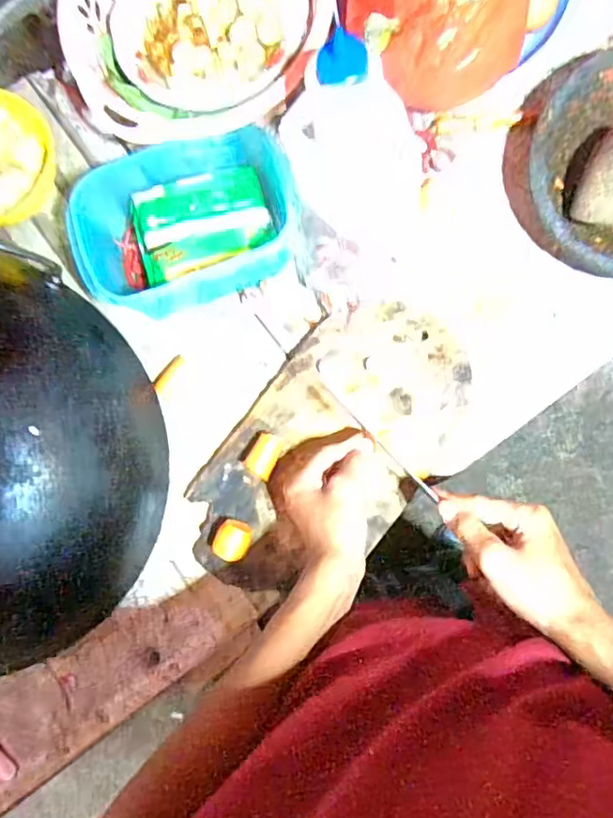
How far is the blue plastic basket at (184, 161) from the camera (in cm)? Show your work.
Edge pixels: (71, 257), (295, 183)
Physical size ≈ 22.4 cm
Size in the image = √((295 - 71)² + (257 - 183)²) = 236 px
Focal length ≈ 600 px
Depth = focal length × physical size / size in the image = 600 × 22.4 / 236 = 56.9 cm
